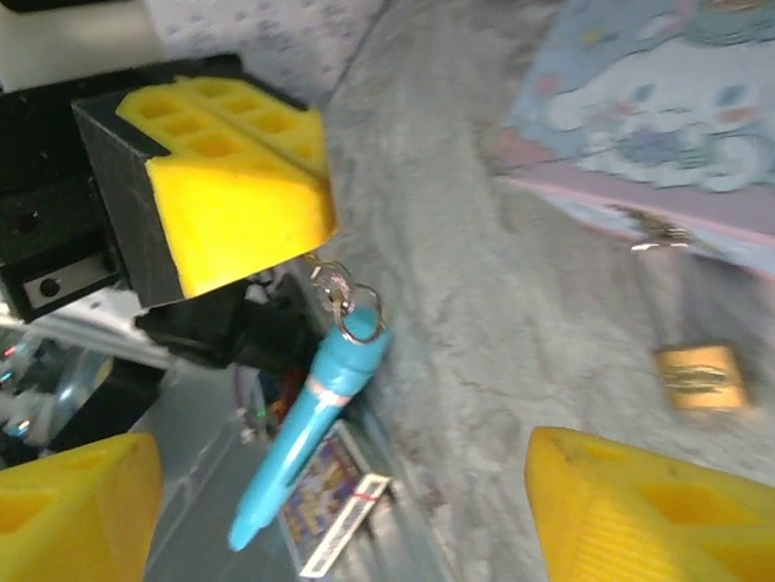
Q: Suppose you stand behind the camera facing the same way. Which shoulder, left or right, is the pastel tin near 665,102 farther from? Answer in JSON.
A: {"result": "left"}
Q: To push the brass padlock near 698,378 aside, should the gripper travel along the right or left part of the frame? Answer in JSON.
A: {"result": "right"}
Q: Which way should the wrist camera pan, right or left, to bring the brass padlock near 698,378 to the middle of the image? Answer in JSON.
A: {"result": "right"}
Q: A caption banner slides in from one edge of the photo. From which edge, bottom or top, must it come to cover the brass padlock near 698,378 before the key near 334,283? Answer in JSON.
A: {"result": "bottom"}
Q: Would the key near 334,283 need a longer hook than the brass padlock near 698,378 to pull it in to the camera? Answer in JSON.
A: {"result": "no"}
